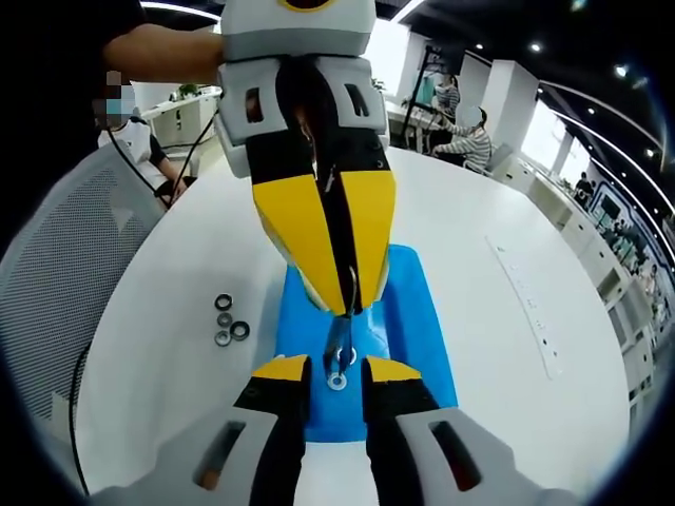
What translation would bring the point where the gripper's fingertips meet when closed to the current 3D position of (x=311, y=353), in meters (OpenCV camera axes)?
(-0.027, 0.020, 0.051)

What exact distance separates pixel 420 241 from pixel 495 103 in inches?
165.73

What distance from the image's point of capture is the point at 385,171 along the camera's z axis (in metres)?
0.076

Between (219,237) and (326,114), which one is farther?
(219,237)

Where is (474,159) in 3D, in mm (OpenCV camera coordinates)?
(1218, -884, 1603)

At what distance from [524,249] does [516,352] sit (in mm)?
304

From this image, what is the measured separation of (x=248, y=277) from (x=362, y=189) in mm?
189

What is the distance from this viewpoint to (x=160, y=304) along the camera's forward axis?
0.176 meters

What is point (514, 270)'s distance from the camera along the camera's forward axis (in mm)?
315

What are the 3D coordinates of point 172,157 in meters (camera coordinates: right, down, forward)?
(-0.789, -0.474, 0.757)

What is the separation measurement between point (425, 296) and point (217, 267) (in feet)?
0.712

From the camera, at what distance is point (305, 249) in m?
0.065

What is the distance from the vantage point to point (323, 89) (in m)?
0.081

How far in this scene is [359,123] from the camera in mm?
79

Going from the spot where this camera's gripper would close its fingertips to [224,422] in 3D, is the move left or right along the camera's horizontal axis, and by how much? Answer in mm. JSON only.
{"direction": "left", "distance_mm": 41}

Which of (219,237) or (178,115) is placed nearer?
(219,237)

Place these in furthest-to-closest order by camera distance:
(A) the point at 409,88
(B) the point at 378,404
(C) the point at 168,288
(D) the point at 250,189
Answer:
(A) the point at 409,88, (D) the point at 250,189, (C) the point at 168,288, (B) the point at 378,404

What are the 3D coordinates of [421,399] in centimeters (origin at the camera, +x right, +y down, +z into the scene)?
(3.2, 5.5, 7.0)

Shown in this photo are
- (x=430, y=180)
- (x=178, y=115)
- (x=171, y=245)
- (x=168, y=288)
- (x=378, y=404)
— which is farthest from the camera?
(x=178, y=115)

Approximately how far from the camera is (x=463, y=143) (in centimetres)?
154.7

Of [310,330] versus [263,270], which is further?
[263,270]

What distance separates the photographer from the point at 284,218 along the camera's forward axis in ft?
0.212

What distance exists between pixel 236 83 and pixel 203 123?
343.9cm

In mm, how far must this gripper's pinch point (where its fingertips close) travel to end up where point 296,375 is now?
47

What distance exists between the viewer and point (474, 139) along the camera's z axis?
1487 mm

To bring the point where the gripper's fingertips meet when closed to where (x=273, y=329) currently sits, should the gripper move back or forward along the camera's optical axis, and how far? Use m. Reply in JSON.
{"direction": "forward", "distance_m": 0.063}

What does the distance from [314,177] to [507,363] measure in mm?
286
